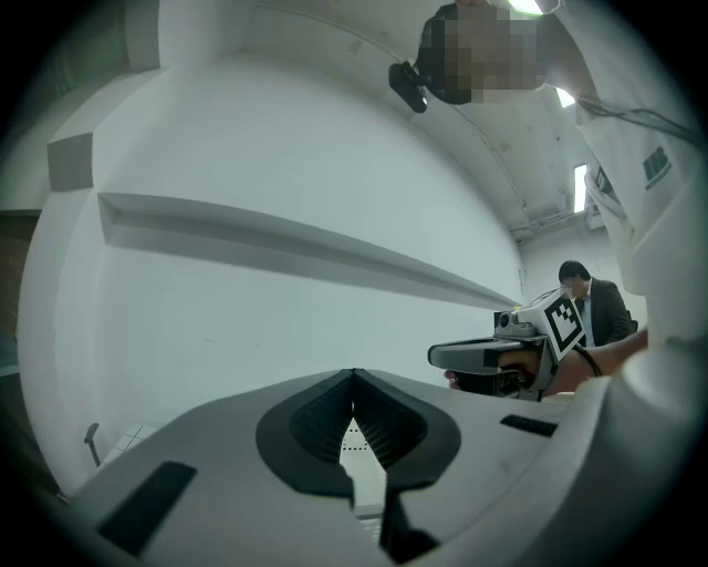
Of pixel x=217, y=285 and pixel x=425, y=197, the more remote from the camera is pixel x=425, y=197.
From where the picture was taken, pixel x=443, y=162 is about 54in away.
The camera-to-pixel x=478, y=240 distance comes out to 54in.
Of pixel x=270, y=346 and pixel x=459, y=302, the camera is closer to pixel x=270, y=346.
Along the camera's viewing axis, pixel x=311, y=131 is 25in out.
